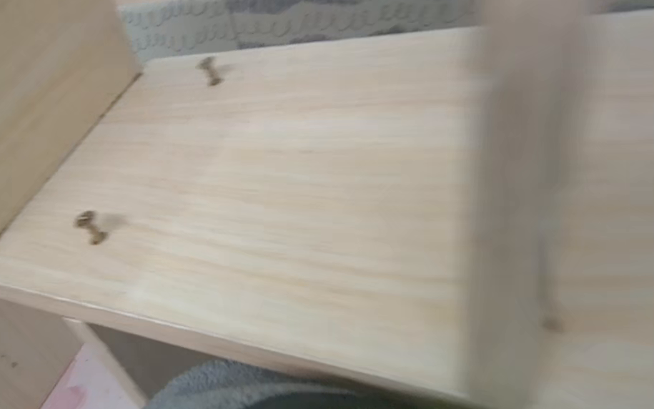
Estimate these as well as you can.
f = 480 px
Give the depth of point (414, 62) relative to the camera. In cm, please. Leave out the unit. 20.8
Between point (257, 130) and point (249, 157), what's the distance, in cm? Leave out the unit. 1.6
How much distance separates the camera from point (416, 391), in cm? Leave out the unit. 10.5
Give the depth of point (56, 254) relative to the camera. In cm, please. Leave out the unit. 16.2
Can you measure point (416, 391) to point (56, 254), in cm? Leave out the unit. 13.4
